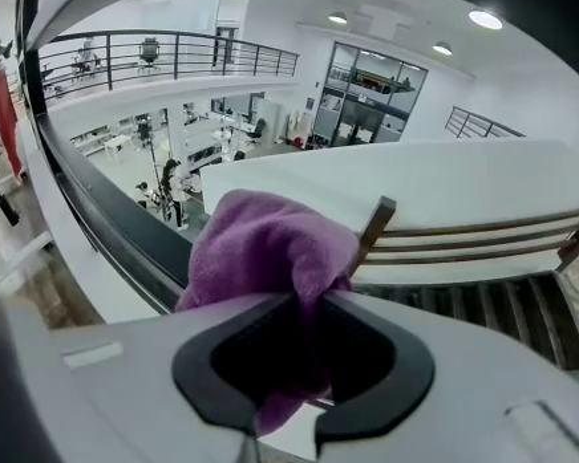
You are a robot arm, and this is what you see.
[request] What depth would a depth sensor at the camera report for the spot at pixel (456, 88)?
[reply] approx. 3.94m
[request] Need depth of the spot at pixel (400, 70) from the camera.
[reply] approx. 4.60m
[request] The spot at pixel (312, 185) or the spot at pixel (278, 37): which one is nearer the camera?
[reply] the spot at pixel (312, 185)
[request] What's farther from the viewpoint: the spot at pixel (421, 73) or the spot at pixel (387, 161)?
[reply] the spot at pixel (421, 73)
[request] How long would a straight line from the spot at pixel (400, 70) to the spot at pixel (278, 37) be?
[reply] approx. 4.15m
